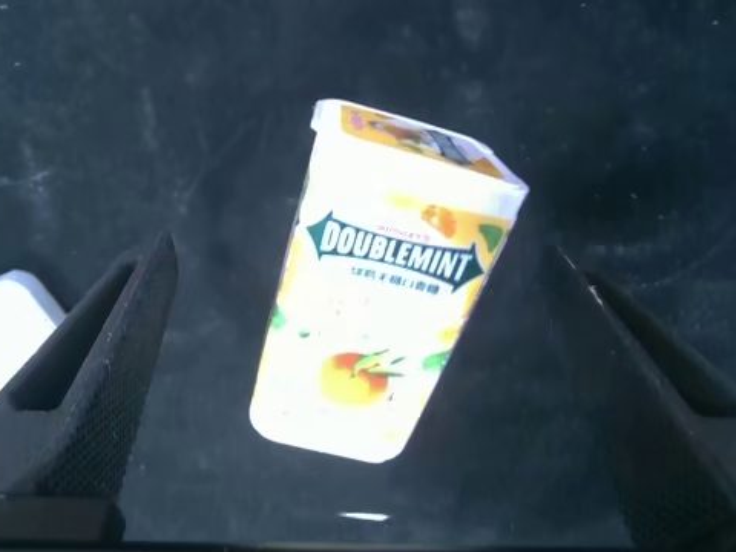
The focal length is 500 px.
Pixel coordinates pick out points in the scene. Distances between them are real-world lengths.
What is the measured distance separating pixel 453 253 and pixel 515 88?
0.165 feet

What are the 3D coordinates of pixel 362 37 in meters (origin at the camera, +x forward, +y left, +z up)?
(0.116, 0.001, 0.055)

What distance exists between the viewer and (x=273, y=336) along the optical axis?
0.108 metres

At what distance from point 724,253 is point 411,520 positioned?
142 millimetres

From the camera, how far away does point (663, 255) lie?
0.147 m

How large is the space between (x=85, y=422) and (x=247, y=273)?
0.073m

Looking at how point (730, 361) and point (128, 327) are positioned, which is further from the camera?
point (730, 361)

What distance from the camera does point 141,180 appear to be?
12.9cm

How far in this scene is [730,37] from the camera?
0.121m

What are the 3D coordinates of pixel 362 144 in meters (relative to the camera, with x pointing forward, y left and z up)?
(0.092, 0.001, 0.024)

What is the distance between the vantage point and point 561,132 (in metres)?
0.129

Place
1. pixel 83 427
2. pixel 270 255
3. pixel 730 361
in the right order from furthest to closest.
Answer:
1. pixel 730 361
2. pixel 270 255
3. pixel 83 427

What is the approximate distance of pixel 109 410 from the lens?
84mm

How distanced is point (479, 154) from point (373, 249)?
37 millimetres

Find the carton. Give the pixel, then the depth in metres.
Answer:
(387, 284), 0.102 metres

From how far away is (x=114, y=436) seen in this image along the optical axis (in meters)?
0.085

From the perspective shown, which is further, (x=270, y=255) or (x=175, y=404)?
(x=175, y=404)

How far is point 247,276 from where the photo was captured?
144mm
